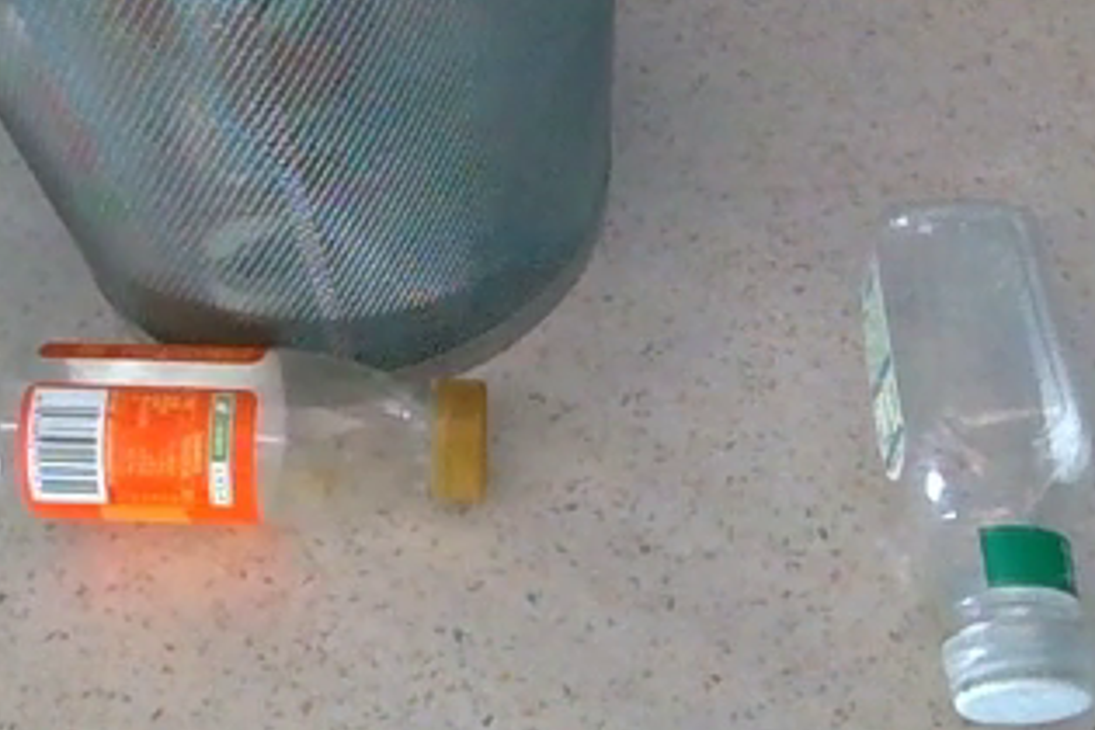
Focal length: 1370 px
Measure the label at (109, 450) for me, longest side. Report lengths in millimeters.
73 millimeters
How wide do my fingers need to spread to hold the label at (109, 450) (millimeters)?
42 millimeters
